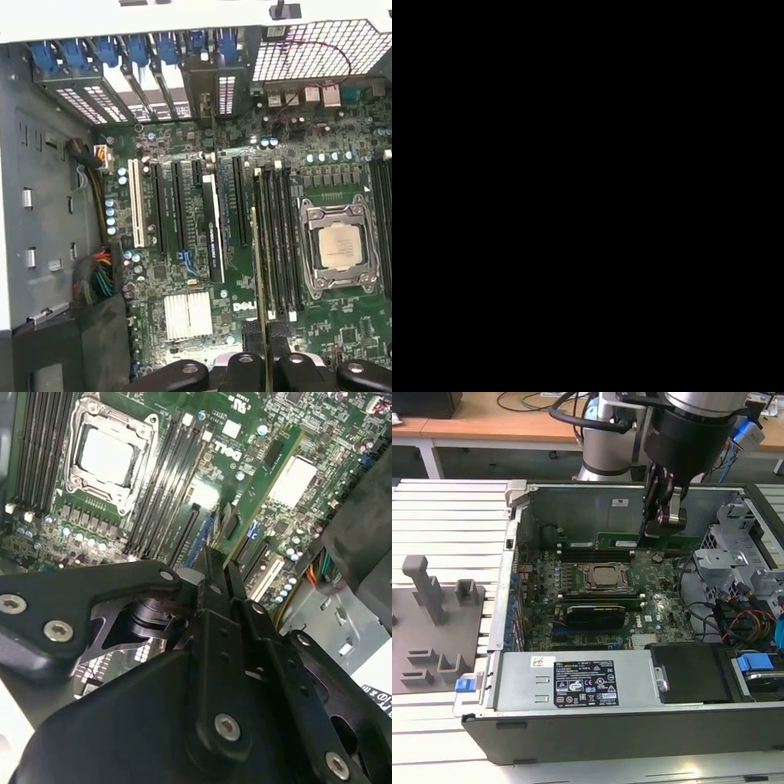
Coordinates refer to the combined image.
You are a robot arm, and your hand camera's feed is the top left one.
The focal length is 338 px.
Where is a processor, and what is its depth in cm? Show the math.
Position in the image: (340, 245)
Edges: (338, 222), (342, 270)
Size in pixels = √((342 − 338)² + (270 − 222)²) = 48 px
Physical size ≈ 4.9 cm
Distance = focal length × physical size ÷ size in pixels = 338 × 4.9 ÷ 48 = 34.5 cm
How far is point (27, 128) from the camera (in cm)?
22.4
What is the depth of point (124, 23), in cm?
19.5
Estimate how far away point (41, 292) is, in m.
0.221
